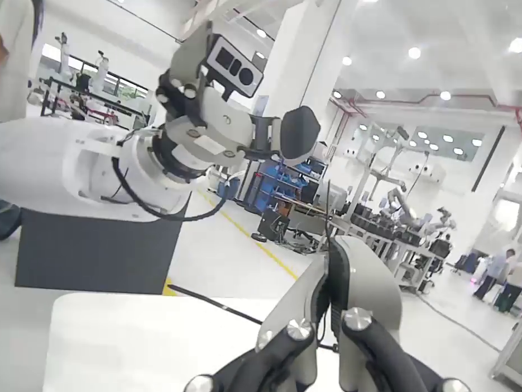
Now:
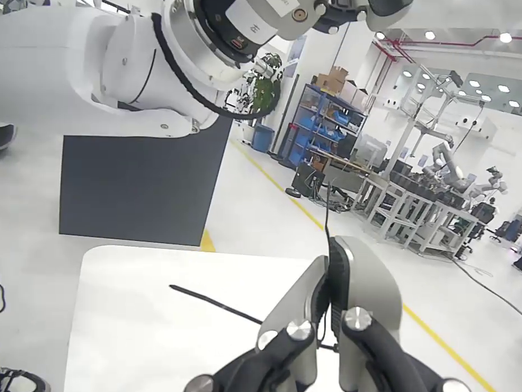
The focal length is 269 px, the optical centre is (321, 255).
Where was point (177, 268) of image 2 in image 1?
[144, 313]
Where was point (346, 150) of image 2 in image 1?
[309, 196]
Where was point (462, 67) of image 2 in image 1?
[410, 122]
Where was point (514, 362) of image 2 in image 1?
[479, 388]
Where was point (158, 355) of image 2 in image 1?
[124, 391]
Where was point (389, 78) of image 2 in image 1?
[347, 130]
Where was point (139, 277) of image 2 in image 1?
[107, 322]
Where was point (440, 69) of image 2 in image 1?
[390, 123]
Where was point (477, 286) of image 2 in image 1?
[441, 317]
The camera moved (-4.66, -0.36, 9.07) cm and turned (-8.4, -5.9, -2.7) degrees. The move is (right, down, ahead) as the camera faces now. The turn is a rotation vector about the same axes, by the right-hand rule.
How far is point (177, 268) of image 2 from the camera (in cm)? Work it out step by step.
In image 1: (144, 313)
Lens distortion: too large to triangulate
Depth by eye ≈ 54.8 cm
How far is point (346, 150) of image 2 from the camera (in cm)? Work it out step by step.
In image 1: (309, 196)
Lens distortion: small
Without the rotation = (309, 196) rotated by (8.4, 5.9, 2.7) degrees = (341, 153)
Parallax in x = 341 - 346 = -5 px, too small to triangulate
Depth by eye ≈ 507.6 cm
